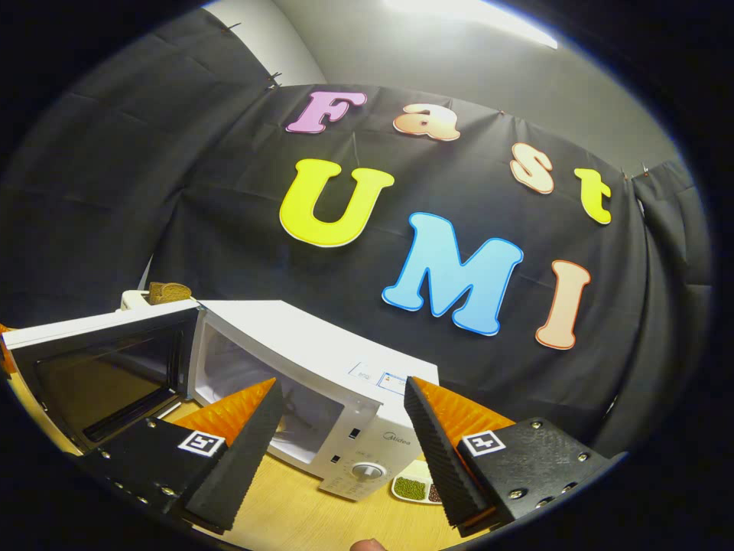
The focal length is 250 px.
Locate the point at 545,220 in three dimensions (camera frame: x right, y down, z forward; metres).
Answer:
(0.568, -0.196, 0.604)

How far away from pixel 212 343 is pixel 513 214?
2.777ft

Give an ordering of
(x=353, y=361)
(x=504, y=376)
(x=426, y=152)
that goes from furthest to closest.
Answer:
(x=426, y=152) → (x=504, y=376) → (x=353, y=361)

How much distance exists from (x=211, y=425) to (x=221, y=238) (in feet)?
2.738

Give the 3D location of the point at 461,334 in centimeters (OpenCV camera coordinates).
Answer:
(25.8, 17.8, 60.8)

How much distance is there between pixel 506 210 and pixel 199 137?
130.1 centimetres

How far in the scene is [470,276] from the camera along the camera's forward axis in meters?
0.624

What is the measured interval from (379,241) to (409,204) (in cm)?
15.4

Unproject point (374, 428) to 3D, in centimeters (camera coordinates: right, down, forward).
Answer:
(1.2, 18.2, 21.0)

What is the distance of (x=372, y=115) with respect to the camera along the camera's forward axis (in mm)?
753

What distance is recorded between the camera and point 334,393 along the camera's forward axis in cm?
24.9

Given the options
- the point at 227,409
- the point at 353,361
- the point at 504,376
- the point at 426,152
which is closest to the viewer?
the point at 227,409

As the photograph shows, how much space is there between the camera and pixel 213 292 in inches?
28.64

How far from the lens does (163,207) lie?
691mm

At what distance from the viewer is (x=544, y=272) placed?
1.914 feet

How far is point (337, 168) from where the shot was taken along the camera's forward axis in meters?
0.720

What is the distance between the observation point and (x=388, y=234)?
2.222ft

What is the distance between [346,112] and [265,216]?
580 mm

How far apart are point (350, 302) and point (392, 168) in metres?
0.487

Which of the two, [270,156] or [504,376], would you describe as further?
[270,156]

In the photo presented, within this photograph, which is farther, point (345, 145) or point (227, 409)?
point (345, 145)

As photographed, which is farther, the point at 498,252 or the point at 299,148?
the point at 299,148

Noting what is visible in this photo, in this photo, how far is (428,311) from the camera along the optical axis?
63.4 centimetres
